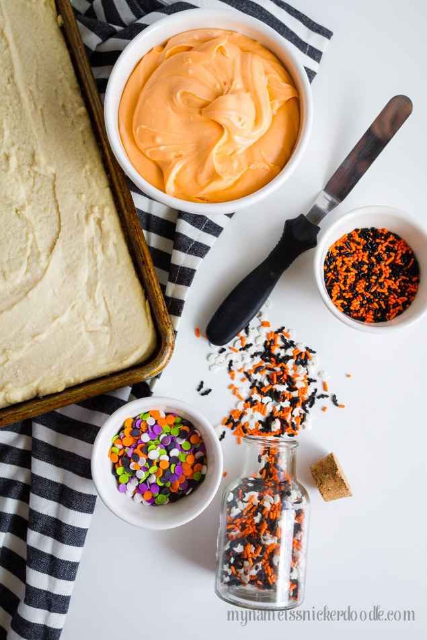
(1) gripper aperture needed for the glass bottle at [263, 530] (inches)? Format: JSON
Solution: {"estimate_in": 2.5}
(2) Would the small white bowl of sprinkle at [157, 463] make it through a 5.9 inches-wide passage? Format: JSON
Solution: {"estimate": true}
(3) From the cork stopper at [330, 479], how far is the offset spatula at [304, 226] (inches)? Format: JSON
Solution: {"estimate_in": 7.4}
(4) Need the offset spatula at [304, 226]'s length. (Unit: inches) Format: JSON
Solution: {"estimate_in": 9.0}
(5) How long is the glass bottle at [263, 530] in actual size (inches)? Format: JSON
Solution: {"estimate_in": 4.8}
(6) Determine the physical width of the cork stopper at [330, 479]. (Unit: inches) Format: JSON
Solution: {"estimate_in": 1.2}
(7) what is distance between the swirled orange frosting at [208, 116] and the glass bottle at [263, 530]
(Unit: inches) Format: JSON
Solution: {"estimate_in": 11.2}
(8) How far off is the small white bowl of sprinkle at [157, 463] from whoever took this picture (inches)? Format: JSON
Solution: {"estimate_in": 19.5}
